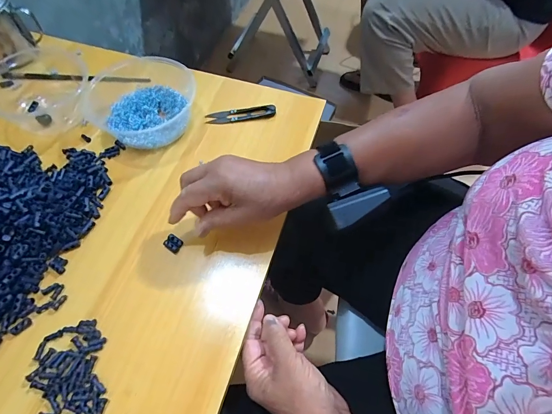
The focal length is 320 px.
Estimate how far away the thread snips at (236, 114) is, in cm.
46.3
